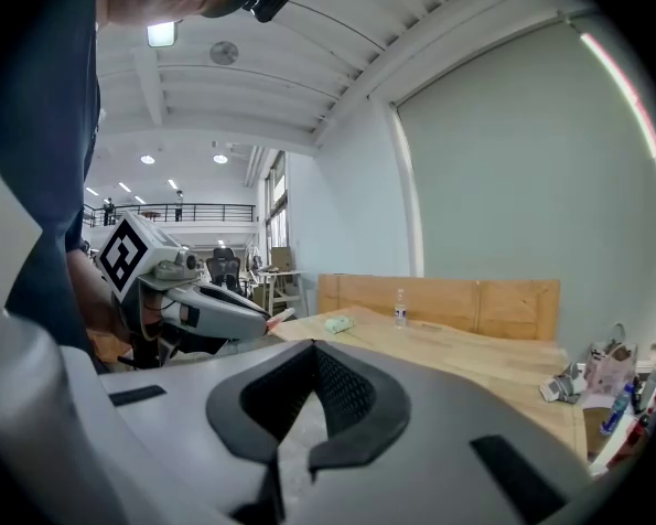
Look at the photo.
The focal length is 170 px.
Please tell me whether pixel <224, 154> or pixel <375, 232> is farther from the camera. Answer in a sentence.
The farther one is pixel <224, 154>.
Camera distance of pixel <301, 301>? [meters] Answer in a sentence.
It's about 2.12 metres away.
Is it pixel <272, 261> or pixel <289, 113> that's farther from the camera? Answer in a sentence.
Pixel <272, 261> is farther.
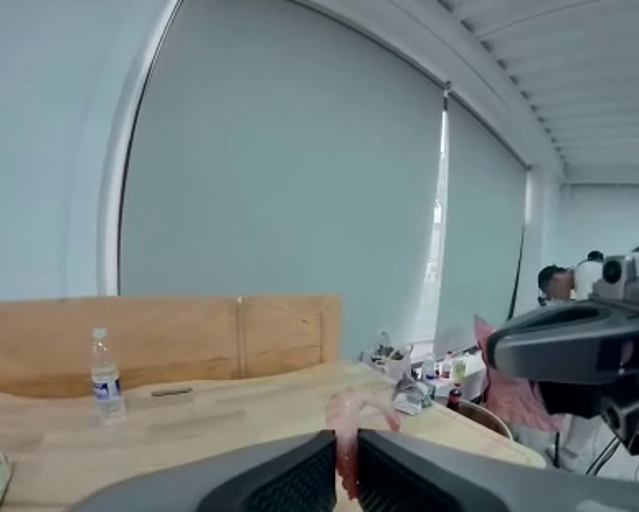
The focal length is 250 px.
Please tell me whether pixel <392, 316> or pixel <250, 228> is farther from the camera. Answer in a sentence.
The farther one is pixel <392, 316>.
Camera distance of pixel <347, 156>? [meters] Answer in a sentence.
It's about 1.35 metres away.
Is it pixel <324, 162> or pixel <532, 253> that's farther from the camera? Answer in a sentence.
Pixel <532, 253> is farther.
